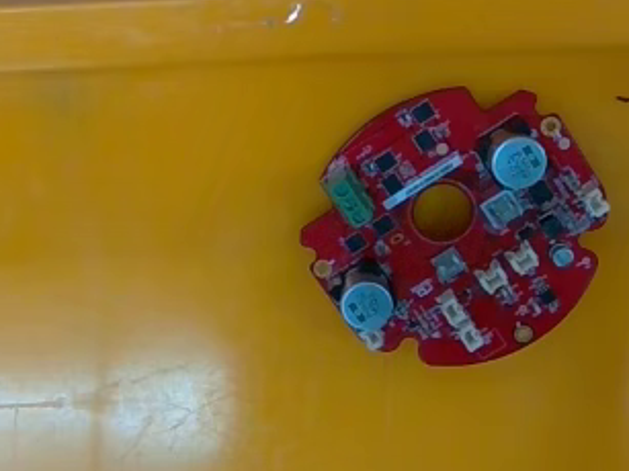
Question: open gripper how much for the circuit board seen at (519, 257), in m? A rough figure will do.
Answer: Approximately 0.09 m

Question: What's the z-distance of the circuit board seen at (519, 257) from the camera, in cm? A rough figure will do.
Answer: Approximately 25 cm

